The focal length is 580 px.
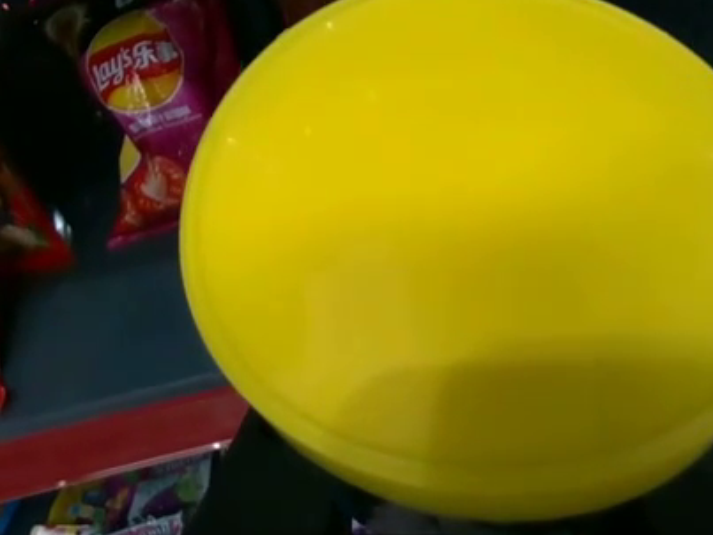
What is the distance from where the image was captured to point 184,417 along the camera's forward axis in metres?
0.35

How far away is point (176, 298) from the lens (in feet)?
1.41

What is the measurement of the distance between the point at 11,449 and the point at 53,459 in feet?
0.08

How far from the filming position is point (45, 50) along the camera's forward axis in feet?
1.70

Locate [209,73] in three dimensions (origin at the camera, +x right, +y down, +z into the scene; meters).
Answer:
(-0.116, -0.156, 0.480)

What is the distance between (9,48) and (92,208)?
0.472 feet

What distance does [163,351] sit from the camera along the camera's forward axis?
0.39 metres

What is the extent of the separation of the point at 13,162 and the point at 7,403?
0.24 metres

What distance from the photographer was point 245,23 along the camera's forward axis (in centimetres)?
50.4

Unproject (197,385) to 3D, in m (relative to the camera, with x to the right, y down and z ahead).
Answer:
(-0.095, 0.072, 0.355)

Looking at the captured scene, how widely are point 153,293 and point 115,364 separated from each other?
2.65 inches

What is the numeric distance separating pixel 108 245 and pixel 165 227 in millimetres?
51

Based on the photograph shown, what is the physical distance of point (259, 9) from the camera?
0.50 metres

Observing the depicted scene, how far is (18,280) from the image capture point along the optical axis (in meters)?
0.49

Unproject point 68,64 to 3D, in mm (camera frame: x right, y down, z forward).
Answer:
(-250, -177, 530)

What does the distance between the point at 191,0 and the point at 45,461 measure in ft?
1.15

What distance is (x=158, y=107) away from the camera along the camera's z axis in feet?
1.47

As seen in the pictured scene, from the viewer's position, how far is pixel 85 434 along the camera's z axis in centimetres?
36.0
